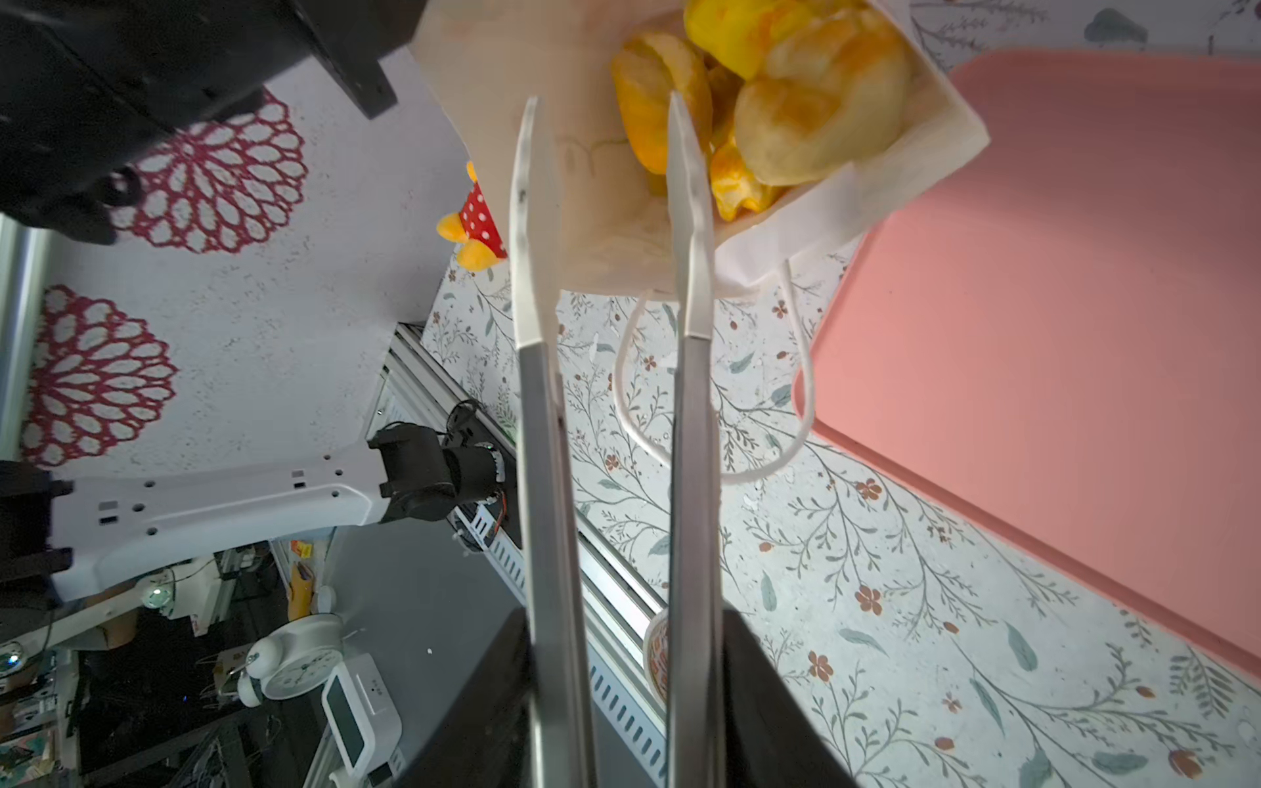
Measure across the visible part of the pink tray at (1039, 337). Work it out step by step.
Physical size: about 30.1 cm
Opposite edges: (1036, 51), (1036, 555)
Size in the image = 555 - 51 = 504 px
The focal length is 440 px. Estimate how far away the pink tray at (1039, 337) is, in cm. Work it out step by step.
Distance from the camera = focal length * physical size / size in the image = 440 * 30.1 / 504 = 26.3 cm
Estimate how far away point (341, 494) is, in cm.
38.3
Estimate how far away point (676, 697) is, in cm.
7.2
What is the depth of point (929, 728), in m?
0.294
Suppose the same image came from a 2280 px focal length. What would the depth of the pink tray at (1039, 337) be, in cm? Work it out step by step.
Distance from the camera = focal length * physical size / size in the image = 2280 * 30.1 / 504 = 136.2 cm
